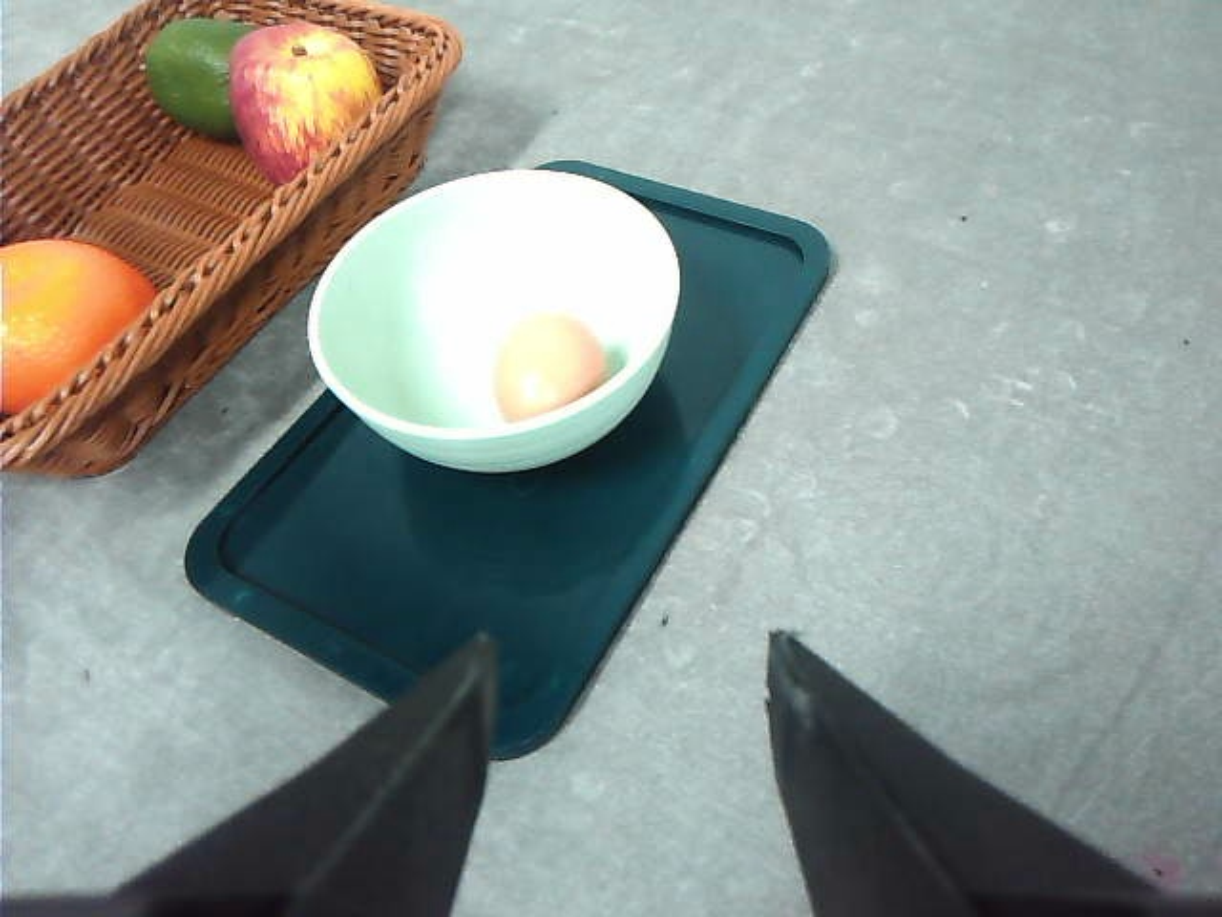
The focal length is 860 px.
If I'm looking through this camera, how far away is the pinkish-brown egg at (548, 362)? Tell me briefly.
In camera coordinates, the pinkish-brown egg at (548, 362) has a depth of 13 in.

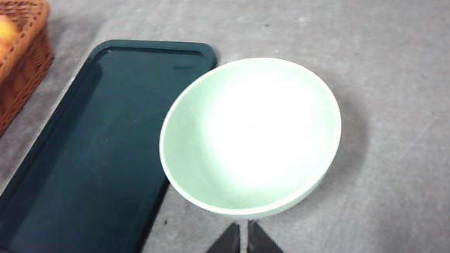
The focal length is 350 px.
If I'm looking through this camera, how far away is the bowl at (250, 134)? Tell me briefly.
In camera coordinates, the bowl at (250, 134) has a depth of 13 in.

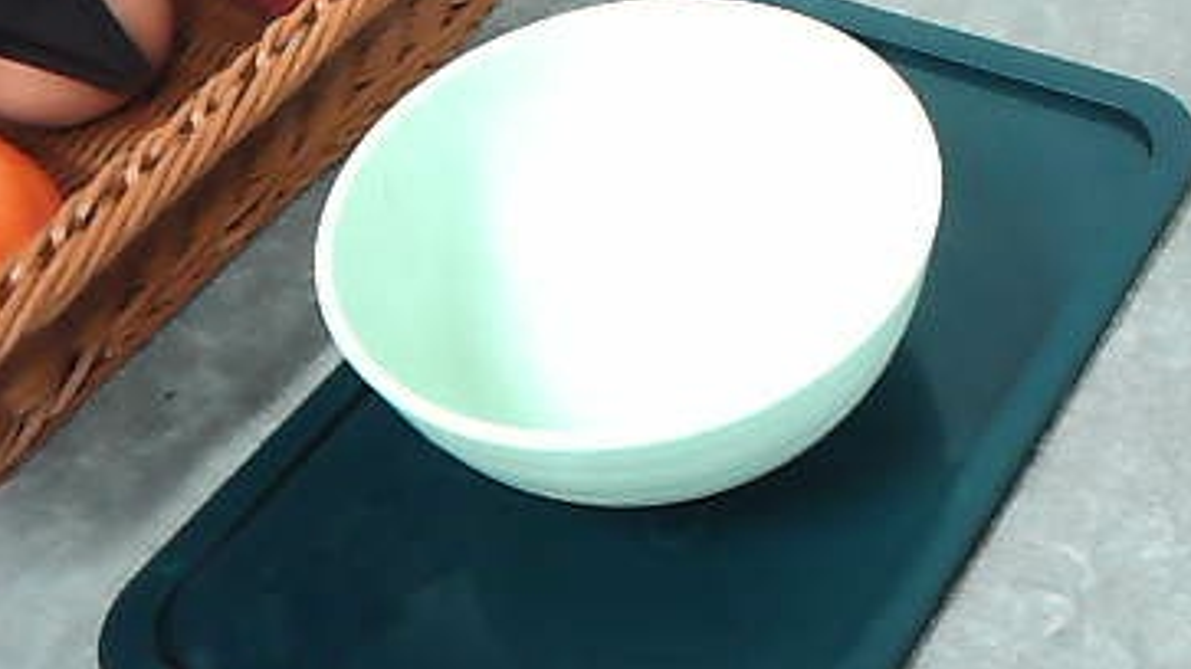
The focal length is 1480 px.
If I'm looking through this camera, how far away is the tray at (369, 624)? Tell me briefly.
In camera coordinates, the tray at (369, 624) has a depth of 13 in.

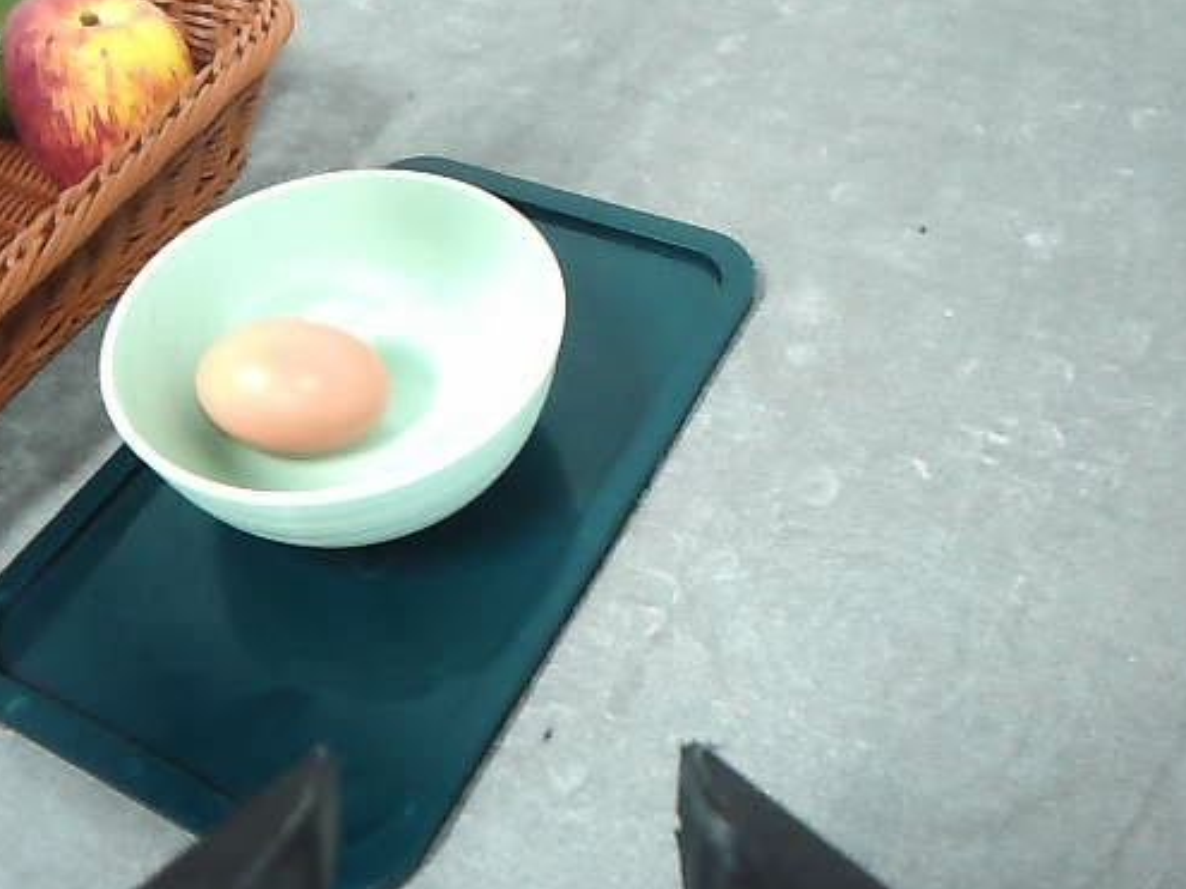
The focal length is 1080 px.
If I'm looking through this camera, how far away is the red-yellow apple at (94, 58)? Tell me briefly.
In camera coordinates, the red-yellow apple at (94, 58) has a depth of 15 in.

